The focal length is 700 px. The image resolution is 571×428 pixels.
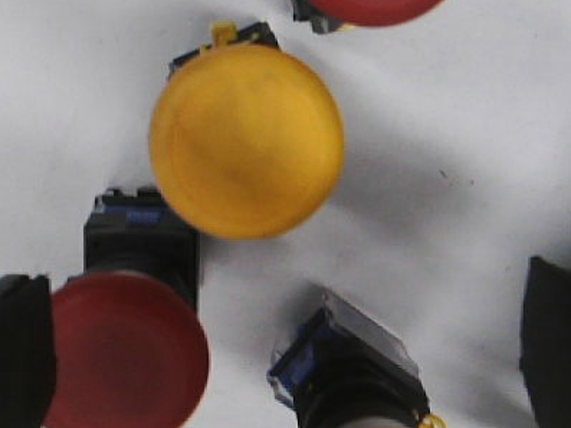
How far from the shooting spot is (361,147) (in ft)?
0.701

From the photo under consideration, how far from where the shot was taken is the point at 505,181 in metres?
0.220

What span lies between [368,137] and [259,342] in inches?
2.94

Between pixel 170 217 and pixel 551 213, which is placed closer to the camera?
pixel 170 217

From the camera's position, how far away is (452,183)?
8.62 inches

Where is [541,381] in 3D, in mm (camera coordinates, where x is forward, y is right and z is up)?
(104, 37, -24)

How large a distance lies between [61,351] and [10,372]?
0.051 meters

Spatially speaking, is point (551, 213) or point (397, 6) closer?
point (397, 6)

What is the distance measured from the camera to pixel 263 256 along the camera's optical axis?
0.222 metres

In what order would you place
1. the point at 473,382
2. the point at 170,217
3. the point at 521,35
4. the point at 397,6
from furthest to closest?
the point at 473,382
the point at 521,35
the point at 170,217
the point at 397,6

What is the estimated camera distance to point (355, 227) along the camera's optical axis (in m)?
0.221

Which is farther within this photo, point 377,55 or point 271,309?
point 271,309

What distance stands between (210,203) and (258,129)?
0.67 inches

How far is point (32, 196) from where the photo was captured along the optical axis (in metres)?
0.210

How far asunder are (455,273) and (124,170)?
0.109 meters

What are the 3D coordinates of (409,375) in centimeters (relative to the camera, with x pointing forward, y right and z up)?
(20.7, 3.5, -4.6)

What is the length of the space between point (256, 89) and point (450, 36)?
96 millimetres

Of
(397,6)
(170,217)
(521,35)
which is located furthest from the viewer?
(521,35)

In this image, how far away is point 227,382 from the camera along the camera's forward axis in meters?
0.233

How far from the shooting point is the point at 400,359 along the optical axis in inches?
8.51

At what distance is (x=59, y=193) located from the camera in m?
0.210

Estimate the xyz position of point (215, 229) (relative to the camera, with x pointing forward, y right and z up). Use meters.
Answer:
(0.140, -0.014, -0.003)
